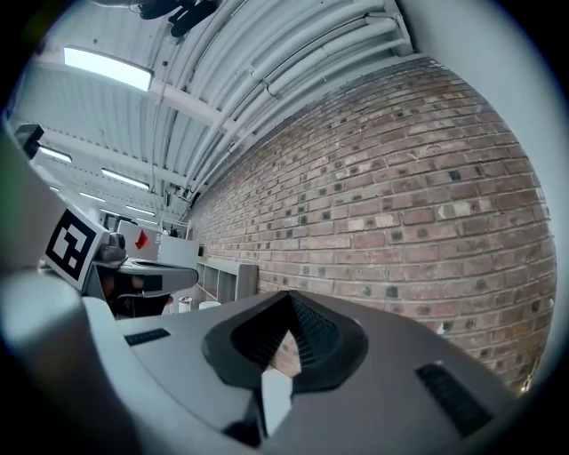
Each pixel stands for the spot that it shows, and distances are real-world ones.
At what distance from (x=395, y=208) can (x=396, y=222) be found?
0.05 m

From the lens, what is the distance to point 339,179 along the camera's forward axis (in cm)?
55.5

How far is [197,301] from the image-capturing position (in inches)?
42.85

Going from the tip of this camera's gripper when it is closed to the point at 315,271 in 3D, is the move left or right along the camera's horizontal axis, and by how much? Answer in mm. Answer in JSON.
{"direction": "right", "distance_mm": 116}

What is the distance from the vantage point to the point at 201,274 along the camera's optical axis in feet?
3.81

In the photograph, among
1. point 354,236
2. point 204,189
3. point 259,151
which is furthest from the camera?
point 204,189

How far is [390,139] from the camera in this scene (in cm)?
42.2

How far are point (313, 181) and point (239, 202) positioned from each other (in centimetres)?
74.6

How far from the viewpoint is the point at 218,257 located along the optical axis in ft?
3.96

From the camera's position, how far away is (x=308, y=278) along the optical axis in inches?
21.39

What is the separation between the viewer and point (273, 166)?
3.031 feet

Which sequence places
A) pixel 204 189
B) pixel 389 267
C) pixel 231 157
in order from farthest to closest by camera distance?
pixel 204 189 > pixel 231 157 > pixel 389 267

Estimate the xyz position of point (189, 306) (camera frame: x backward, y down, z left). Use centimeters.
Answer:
(-84.1, 63.7, 79.3)

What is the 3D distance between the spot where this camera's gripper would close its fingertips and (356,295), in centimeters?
42.6

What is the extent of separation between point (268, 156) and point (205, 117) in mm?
944

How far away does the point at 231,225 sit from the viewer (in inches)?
45.02

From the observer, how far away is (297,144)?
80.9cm

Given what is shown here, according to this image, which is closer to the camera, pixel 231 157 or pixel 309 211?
pixel 309 211

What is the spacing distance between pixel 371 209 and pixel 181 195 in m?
3.31

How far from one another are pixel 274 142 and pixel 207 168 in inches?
47.50

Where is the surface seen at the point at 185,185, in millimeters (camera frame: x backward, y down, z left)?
(-2031, -757, 1875)

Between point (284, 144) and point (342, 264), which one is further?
point (284, 144)

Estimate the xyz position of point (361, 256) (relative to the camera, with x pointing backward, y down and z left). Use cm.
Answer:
(-43.0, 10.3, -25.4)

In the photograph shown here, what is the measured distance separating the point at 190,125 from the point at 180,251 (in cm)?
159.8

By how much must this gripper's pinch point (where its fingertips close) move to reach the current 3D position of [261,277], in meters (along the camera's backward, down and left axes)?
(-0.629, 0.240, 0.147)

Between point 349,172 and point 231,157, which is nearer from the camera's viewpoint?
point 349,172

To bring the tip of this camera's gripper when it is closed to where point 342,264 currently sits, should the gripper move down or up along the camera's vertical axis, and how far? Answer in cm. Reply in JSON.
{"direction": "down", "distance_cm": 8.6}
